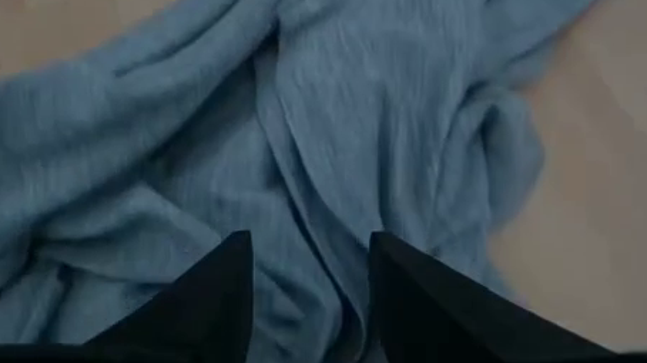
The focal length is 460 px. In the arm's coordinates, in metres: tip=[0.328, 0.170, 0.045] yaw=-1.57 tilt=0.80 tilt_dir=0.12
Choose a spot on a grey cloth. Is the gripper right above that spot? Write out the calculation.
Grey cloth: at (299, 114)
Where the gripper would land: (316, 282)
Gap right in the picture ≈ -0.004 m
Gap up in the picture ≈ 0.057 m
Picture right, in the arm's axes = (cos(yaw), sin(yaw)) = (cos(-1.57), sin(-1.57)) = (0.001, -1.000)
Picture up, in the arm's axes = (-sin(yaw), cos(yaw)) = (1.000, 0.001)
Move = gap right * picture right + gap up * picture up = -0.004 * (0.001, -1.000) + 0.057 * (1.000, 0.001) = (0.057, 0.004) m
Goal = tip + move = (0.328, 0.170) + (0.057, 0.004) = (0.385, 0.174) m
Distance to move = sqrt(0.057^2 + 0.004^2) = 0.057 m
Lined up (within 0.02 m)? 0.057 >= 0.02, so no
